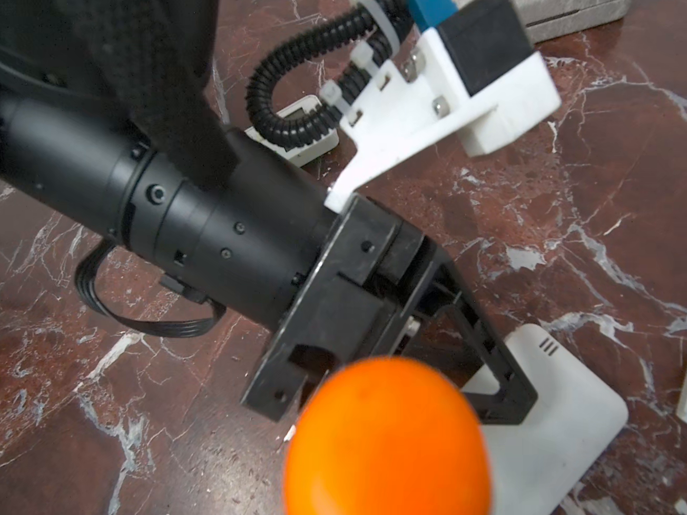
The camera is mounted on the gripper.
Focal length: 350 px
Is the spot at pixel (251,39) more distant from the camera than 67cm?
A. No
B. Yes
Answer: A. No
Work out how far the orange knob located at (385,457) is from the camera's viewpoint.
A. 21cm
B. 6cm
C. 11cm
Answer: B. 6cm
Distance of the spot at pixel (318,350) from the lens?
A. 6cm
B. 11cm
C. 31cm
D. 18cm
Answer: B. 11cm
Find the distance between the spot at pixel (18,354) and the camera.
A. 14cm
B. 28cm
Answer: B. 28cm
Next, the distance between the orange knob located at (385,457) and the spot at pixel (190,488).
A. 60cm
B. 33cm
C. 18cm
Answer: C. 18cm
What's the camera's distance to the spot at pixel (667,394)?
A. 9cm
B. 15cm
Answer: B. 15cm
